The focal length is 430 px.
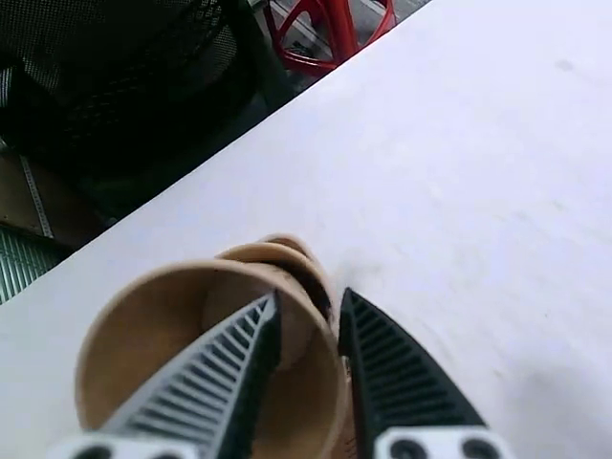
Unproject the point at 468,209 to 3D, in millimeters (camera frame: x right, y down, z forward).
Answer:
(129, -12, 329)

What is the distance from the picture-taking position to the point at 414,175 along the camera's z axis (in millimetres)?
347

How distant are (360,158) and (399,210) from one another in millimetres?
57

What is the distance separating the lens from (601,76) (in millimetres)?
344

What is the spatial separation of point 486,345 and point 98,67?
0.572 metres

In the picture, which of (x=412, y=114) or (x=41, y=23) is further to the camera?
(x=41, y=23)

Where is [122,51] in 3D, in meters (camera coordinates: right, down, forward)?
(-0.232, -0.233, 0.583)

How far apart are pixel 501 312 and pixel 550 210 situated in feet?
0.277

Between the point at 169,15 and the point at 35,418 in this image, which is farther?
the point at 169,15

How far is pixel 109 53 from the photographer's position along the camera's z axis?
1.895 ft

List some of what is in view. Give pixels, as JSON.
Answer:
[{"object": "tan paper cup", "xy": [162, 335]}]

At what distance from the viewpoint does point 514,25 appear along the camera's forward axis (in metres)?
0.375

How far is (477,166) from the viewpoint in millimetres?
339

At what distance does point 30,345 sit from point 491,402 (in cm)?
36.3

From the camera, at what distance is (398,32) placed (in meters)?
0.397

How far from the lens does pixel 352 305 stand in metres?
0.127

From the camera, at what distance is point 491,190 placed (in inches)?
13.00

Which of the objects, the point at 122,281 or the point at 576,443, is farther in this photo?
the point at 122,281
